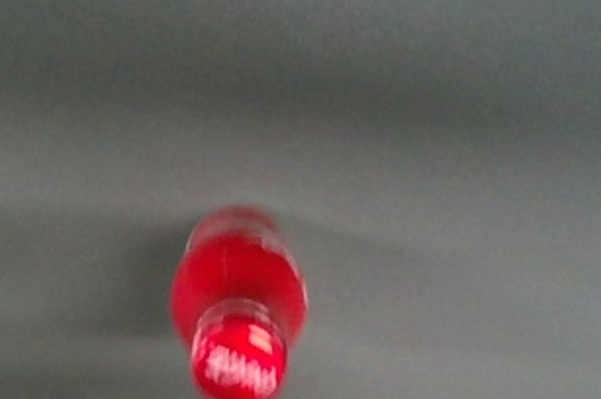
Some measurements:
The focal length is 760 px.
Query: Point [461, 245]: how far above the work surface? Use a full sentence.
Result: Point [461, 245] is 0 mm above the work surface.
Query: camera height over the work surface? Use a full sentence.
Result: The lens's height over the work surface is 377 mm.
